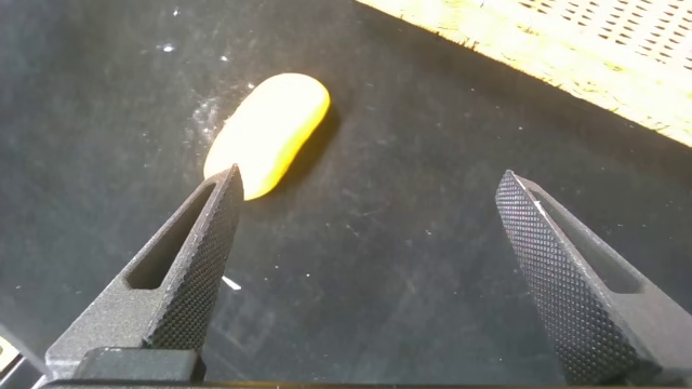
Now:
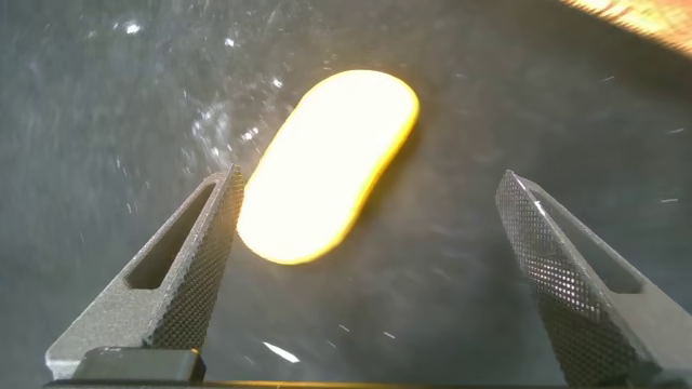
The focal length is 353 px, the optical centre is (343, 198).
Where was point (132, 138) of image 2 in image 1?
[156, 118]
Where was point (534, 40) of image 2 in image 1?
[420, 61]
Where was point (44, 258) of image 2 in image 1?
[87, 198]
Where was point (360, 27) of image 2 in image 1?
[306, 51]
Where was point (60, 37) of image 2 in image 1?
[125, 53]
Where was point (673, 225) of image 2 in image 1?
hidden
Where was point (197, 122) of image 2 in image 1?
[197, 109]
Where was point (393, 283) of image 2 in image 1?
[313, 232]
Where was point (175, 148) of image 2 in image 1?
[181, 126]
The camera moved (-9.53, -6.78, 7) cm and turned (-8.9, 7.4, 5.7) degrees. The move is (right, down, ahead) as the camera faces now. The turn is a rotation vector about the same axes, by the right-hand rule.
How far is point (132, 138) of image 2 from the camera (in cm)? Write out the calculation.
In image 1: (156, 118)
Lens distortion: small
Corrected for the turn = (156, 118) rotated by (8.9, -7.4, -5.7) degrees = (71, 72)
Disparity in y = 72 − 138 = -66 px
Pixels from centre = 72 − 198 = -126 px
Depth = (focal length × move down − pixels from centre × move ahead) ÷ disparity = (353 × (-6.78) − (-126) × 7) ÷ (-66) = (-2393.34 − (-882)) ÷ (-66) = -1511.34 ÷ (-66) = 22.9 cm
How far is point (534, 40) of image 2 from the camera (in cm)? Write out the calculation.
In image 1: (420, 61)
Lens distortion: small
Corrected for the turn = (420, 61) rotated by (8.9, -7.4, -5.7) degrees = (360, -9)
Disparity in x = 360 − 534 = -174 px
Pixels from centre = 360 − 343 = 17 px
Depth = (focal length × move right − pixels from centre × move ahead) ÷ disparity = (353 × (-9.53) − 17 × 7) ÷ (-174) = (-3364.09 − 119) ÷ (-174) = -3483.09 ÷ (-174) = 20.0 cm
